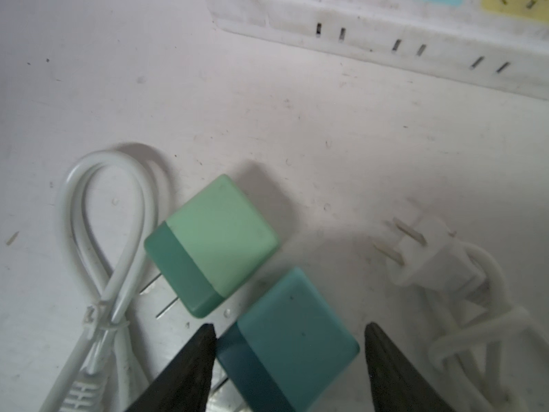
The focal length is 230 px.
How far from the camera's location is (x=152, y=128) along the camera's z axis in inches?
5.48

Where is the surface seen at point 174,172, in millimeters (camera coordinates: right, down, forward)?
(-55, -18, 134)

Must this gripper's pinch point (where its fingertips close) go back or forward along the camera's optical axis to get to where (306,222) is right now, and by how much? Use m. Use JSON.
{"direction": "forward", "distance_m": 0.027}

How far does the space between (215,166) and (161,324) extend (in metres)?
0.08

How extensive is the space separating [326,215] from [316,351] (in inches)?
2.34

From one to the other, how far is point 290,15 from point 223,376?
17.4cm

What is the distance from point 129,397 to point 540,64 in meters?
0.25

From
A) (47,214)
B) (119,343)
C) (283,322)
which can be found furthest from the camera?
(47,214)

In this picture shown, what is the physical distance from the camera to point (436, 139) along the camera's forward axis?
123 mm

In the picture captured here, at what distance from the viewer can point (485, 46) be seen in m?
0.10

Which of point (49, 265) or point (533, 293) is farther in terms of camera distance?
point (49, 265)

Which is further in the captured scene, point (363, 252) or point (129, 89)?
point (129, 89)

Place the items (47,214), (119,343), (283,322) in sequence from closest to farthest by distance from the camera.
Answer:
(283,322) → (119,343) → (47,214)

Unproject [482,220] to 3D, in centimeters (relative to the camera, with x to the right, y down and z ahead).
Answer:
(11.0, 0.7, 11.4)

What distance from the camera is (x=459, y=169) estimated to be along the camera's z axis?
0.12m

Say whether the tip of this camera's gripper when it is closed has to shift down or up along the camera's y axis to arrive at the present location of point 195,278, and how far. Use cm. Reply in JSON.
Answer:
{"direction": "up", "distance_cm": 2.1}

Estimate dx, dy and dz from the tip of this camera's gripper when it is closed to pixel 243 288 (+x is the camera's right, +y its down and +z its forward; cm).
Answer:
(-2.1, -1.0, 2.4)

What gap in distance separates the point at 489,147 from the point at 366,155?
0.07 metres

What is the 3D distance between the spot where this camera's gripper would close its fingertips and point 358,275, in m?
0.04

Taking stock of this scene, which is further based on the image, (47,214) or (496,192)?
(47,214)

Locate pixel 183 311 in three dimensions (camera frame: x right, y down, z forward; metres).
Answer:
(-0.045, 0.050, 0.121)

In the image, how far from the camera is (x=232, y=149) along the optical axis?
5.23 inches

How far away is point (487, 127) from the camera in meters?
0.12

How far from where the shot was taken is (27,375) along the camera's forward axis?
123 mm

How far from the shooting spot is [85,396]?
0.11 meters

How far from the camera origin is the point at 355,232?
0.12 m
